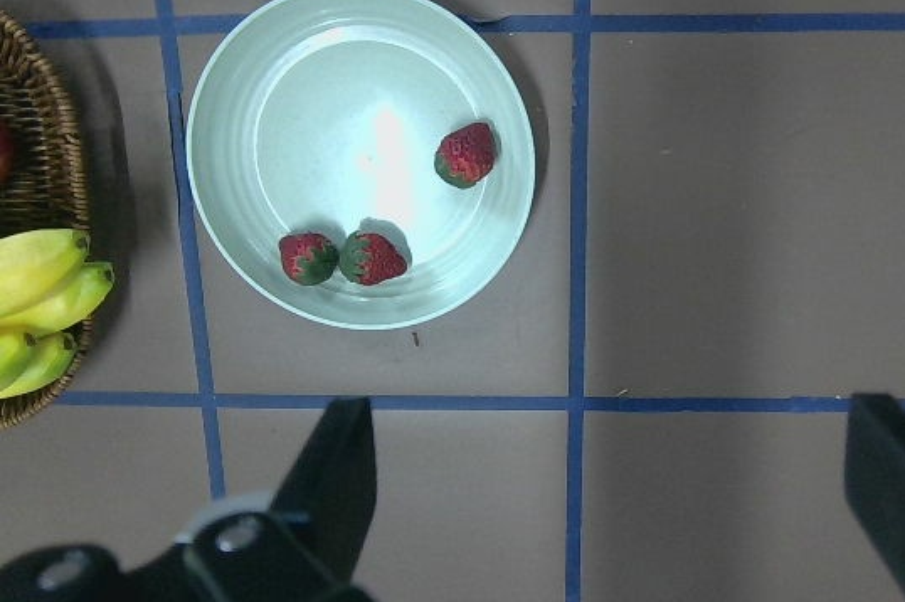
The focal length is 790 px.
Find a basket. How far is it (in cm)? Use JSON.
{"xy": [42, 195], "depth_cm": 46.5}
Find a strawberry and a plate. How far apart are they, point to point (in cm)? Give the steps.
Strawberry: pixel (465, 153), depth ≈ 43.0 cm
Plate: pixel (327, 103), depth ≈ 45.3 cm
Difference across the image ≈ 8.8 cm
Depth difference = 45.3 - 43.0 = 2.3 cm
Distance = √(difference across the image² + depth difference²) = √(8.8² + 2.3²) = 9.1 cm
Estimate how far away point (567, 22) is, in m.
0.443
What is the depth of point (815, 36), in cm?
44.2
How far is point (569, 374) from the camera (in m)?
0.497
